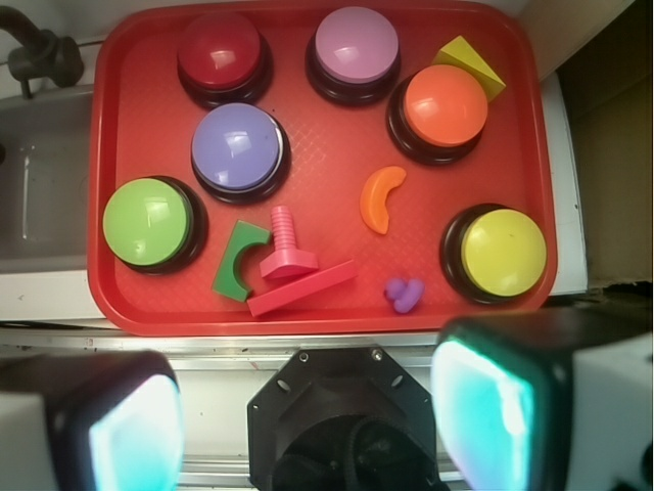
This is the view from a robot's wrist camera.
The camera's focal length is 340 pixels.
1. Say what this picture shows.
A red tray holds six colorful domed buttons with black bases and several small colorful pieces, seen from above with gripper parts at the bottom.
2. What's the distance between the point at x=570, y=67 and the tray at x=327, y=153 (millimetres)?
280 mm
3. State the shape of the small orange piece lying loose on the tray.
It is a curved crescent shape.
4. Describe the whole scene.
A red tray sits beside a grey sink with a dark tap, holding red, pink, orange, blue, green and yellow buttons on black bases. Among them lie small pieces, including a green arch, a pink bolt, a red bar, an orange curved piece, a yellow wedge and a small purple object. Dark gripper parts with glowing bluish-green pads are at the bottom of the view.
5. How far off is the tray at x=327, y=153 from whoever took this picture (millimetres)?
305 mm
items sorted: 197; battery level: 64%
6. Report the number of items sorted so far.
197 items have been sorted.
